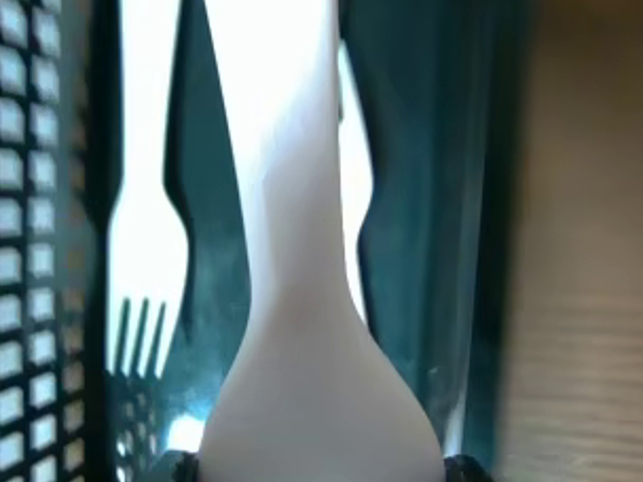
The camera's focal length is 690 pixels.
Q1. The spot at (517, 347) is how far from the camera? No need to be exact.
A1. 21 centimeters

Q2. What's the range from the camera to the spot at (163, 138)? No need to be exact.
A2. 21 centimeters

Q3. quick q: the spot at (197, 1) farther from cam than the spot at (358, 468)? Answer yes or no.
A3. yes

